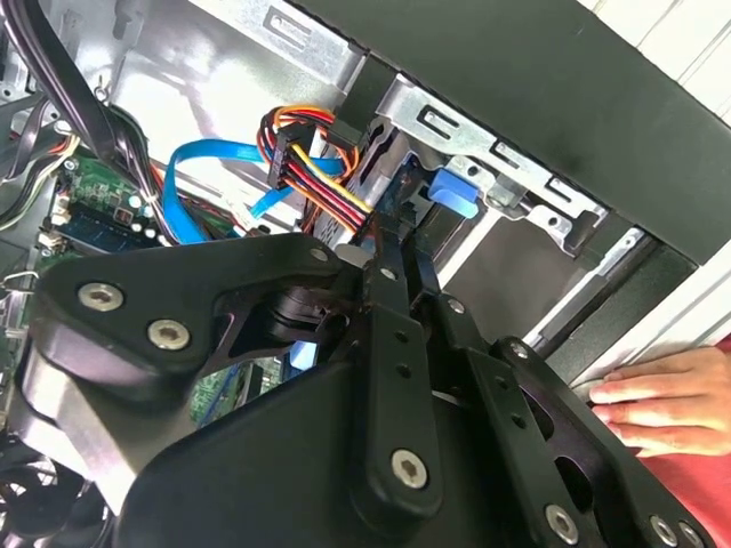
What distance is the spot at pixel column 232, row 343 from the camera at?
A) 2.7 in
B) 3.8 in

B

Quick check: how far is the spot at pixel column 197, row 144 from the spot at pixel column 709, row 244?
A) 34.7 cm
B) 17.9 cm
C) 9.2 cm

B

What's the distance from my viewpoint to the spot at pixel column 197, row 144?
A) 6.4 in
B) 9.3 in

A

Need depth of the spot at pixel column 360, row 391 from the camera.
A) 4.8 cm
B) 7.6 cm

B

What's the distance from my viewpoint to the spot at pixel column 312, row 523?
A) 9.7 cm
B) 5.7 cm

B

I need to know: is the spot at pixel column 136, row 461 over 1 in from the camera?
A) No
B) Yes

B

